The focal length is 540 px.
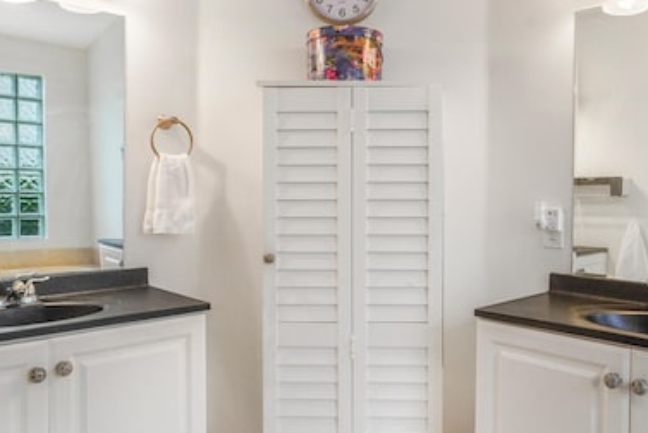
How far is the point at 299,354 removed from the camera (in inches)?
77.3

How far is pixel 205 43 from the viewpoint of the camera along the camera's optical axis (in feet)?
7.44

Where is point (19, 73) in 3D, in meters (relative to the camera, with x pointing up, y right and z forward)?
(0.52, -1.08, 1.99)

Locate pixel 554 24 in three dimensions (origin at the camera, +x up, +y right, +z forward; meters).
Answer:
(0.76, 0.91, 2.03)

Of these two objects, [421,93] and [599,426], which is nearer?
[599,426]

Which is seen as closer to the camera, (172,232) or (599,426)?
(599,426)

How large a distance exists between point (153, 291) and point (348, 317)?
747 millimetres

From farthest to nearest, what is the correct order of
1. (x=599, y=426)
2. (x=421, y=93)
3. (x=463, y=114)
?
1. (x=463, y=114)
2. (x=421, y=93)
3. (x=599, y=426)

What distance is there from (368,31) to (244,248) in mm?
1019

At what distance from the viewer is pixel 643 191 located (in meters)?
1.84

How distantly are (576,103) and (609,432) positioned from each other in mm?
1174

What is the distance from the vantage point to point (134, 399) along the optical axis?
1723mm

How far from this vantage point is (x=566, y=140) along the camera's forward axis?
203cm

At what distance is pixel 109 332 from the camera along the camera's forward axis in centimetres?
166

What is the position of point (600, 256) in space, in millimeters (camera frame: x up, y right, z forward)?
(-149, 1031, 1940)

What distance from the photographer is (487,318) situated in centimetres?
171

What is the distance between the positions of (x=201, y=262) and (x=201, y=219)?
0.59ft

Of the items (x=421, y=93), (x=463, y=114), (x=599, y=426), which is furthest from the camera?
(x=463, y=114)

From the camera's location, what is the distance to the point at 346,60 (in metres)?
1.94

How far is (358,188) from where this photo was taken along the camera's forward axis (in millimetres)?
1898

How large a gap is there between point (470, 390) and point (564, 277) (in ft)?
2.08

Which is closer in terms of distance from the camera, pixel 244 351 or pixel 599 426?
pixel 599 426

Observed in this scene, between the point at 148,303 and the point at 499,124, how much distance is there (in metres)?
1.50
